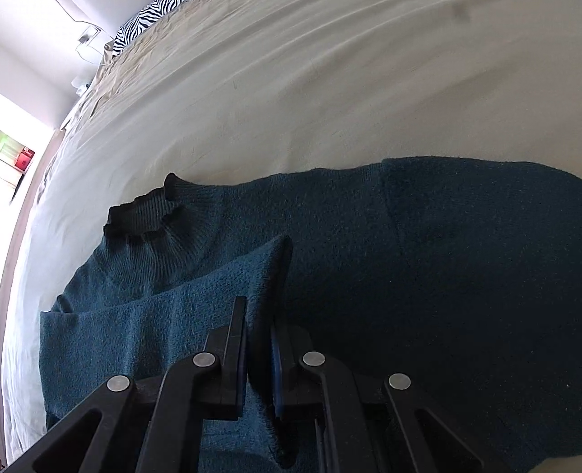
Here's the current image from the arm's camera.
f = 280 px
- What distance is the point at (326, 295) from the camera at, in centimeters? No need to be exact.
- It's roughly 14 centimeters from the lens.
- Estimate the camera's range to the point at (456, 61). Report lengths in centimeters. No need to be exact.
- Somewhere near 16 centimeters.
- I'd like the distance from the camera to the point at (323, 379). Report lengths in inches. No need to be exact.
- 3 inches, roughly.
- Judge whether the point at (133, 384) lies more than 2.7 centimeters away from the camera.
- yes
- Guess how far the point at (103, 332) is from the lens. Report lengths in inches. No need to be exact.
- I'd estimate 8 inches.
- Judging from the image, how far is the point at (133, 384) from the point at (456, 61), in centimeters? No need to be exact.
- Close to 27 centimeters.
